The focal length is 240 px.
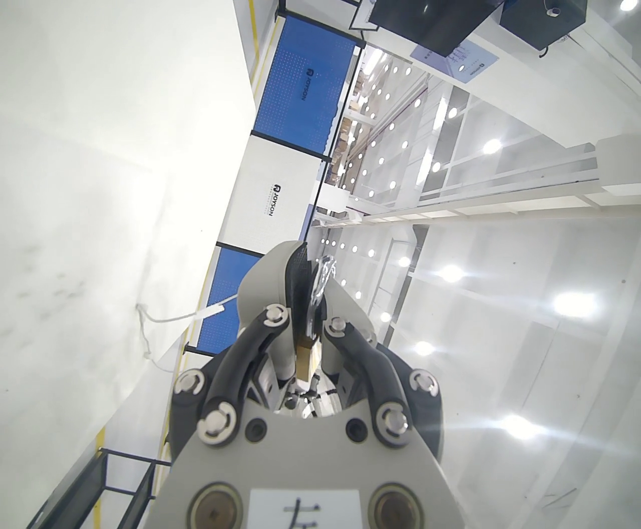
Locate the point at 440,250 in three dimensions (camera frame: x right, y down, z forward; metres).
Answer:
(3.141, -0.355, 5.737)

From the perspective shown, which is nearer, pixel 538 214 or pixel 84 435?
pixel 84 435

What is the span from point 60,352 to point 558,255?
5.776 m

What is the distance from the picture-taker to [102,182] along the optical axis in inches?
7.11

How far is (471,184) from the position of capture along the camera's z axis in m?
4.989

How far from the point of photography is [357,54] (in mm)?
2867

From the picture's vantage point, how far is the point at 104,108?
0.512 ft

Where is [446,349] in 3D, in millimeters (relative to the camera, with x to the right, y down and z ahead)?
(3100, 1931, 5367)

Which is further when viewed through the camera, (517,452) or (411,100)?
(411,100)

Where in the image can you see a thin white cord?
(150,320)

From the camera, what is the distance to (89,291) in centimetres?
20.4

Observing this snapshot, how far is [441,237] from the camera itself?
18.855ft

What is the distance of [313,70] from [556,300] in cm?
523.0

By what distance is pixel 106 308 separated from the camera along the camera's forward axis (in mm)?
240

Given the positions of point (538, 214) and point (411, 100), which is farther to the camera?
point (411, 100)

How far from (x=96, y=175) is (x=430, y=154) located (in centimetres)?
707.1

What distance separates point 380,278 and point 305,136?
204.33 inches

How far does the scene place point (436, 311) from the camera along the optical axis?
5.667 meters
